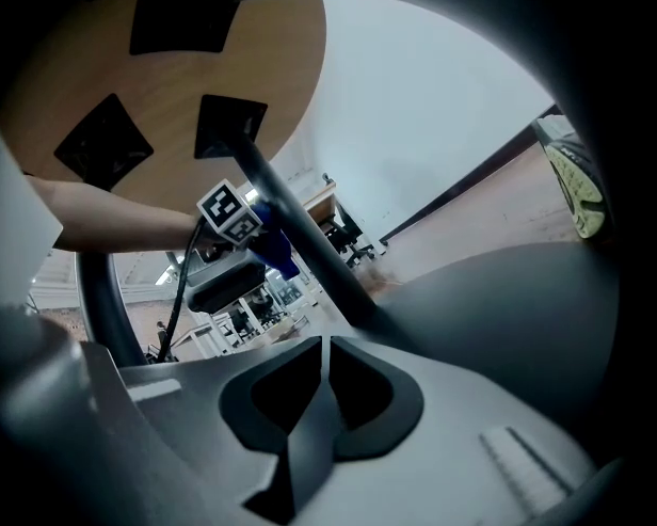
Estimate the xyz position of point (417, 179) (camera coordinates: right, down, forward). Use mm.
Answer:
(828, -766, 1299)

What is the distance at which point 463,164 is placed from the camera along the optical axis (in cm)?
85.8

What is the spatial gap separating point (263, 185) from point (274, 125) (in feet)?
1.103

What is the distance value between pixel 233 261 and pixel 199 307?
0.301m

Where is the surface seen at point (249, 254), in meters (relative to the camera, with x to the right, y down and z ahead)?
(-0.430, -0.045, 0.828)

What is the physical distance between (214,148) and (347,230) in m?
1.432

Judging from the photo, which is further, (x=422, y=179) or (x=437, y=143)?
(x=422, y=179)

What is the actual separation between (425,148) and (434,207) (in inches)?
21.62

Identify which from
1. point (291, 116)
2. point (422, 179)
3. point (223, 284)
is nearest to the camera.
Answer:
point (291, 116)

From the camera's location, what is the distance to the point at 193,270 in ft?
2.400

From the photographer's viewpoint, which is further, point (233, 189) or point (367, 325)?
point (367, 325)

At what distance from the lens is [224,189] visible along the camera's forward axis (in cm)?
21.4

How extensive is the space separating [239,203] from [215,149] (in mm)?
424

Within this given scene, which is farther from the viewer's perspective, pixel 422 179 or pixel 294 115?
pixel 422 179

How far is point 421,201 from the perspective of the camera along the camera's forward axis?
4.691 feet

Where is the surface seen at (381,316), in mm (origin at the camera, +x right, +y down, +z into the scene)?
(106, 107, 311)

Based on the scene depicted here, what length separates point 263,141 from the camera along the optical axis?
51.0 centimetres

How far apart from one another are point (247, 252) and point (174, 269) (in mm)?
429

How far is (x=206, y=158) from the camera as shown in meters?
0.420

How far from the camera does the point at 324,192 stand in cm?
129.8

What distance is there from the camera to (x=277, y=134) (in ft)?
1.700

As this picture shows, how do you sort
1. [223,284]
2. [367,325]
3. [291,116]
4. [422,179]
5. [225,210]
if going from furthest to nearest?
1. [422,179]
2. [223,284]
3. [291,116]
4. [367,325]
5. [225,210]

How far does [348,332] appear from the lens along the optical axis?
0.347 meters
